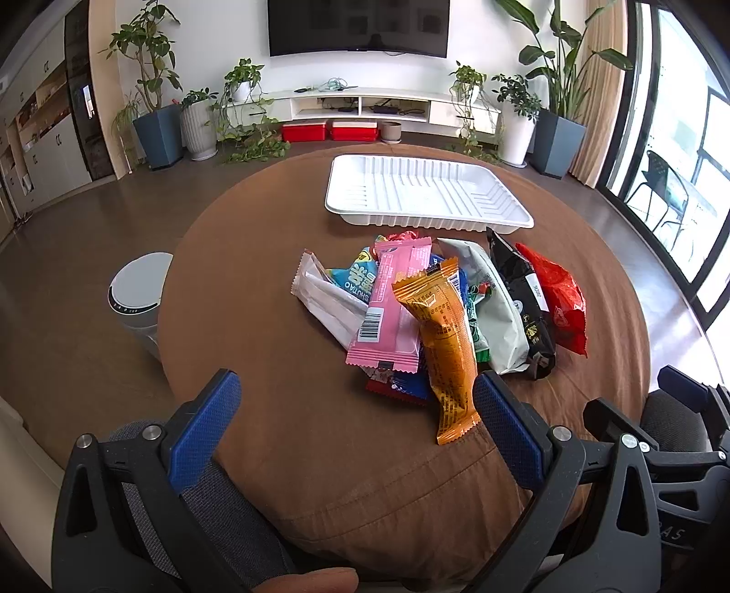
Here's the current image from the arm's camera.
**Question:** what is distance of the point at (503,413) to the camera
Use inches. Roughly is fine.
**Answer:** 3 inches

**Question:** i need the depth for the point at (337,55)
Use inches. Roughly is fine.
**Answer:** 61 inches

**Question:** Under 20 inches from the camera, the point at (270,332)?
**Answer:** yes

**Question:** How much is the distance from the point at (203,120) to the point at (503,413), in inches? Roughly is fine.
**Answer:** 92 inches

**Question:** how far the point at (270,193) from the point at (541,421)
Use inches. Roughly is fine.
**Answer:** 18 inches

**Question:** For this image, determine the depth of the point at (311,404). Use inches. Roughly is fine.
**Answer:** 8 inches

